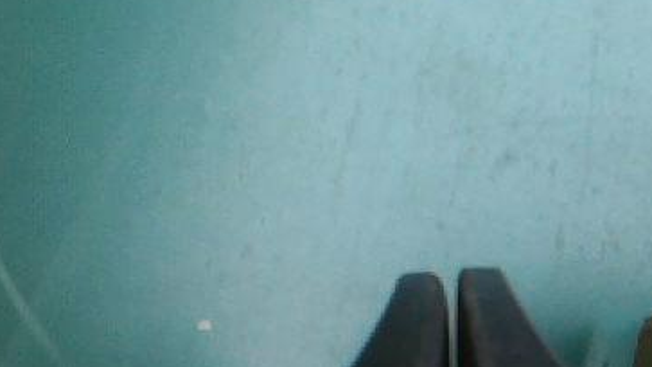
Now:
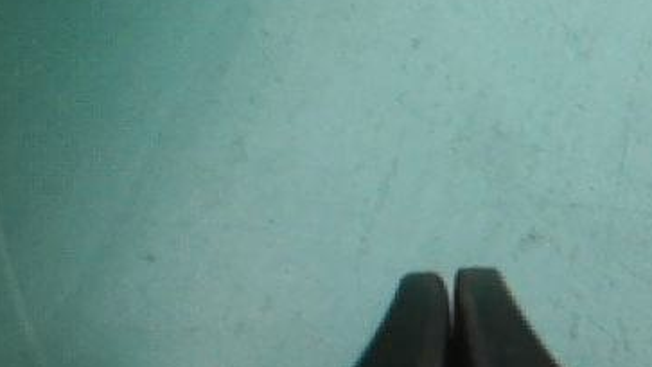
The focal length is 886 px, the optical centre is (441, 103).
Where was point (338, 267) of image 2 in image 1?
[313, 210]
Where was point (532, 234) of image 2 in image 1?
[507, 154]
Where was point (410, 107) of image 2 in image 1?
[367, 49]
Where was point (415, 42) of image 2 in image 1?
out of view
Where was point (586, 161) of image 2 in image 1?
[555, 76]
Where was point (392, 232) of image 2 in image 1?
[363, 171]
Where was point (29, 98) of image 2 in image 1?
out of view
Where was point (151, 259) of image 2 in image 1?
[130, 226]
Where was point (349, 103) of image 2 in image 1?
[305, 54]
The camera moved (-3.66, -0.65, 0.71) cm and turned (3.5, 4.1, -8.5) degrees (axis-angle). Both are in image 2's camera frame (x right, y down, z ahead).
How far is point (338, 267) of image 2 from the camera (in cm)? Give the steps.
Match in image 1: (313, 210)
Lens distortion: small
Without the rotation = (313, 210) rotated by (-3.5, -4.1, 8.5) degrees = (227, 242)
Parallax in x = 227 - 338 = -111 px
Pixels from centre = 227 - 441 = -214 px
Depth = (focal length × move right - pixels from centre × move ahead) / parallax = (886 × (-3.66) - (-214) × 0.71) / (-111) = (-3242.76 - (-151.94)) / (-111) = -3090.82 / (-111) = 27.8 cm
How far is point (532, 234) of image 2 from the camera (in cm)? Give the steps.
Match in image 1: (507, 154)
Lens distortion: small
Without the rotation = (507, 154) rotated by (-3.5, -4.1, 8.5) degrees = (432, 213)
Parallax in x = 432 - 532 = -100 px
Pixels from centre = 432 - 441 = -9 px
Depth = (focal length × move right - pixels from centre × move ahead) / parallax = (886 × (-3.66) - (-9) × 0.71) / (-100) = (-3242.76 - (-6.39)) / (-100) = -3236.37 / (-100) = 32.4 cm
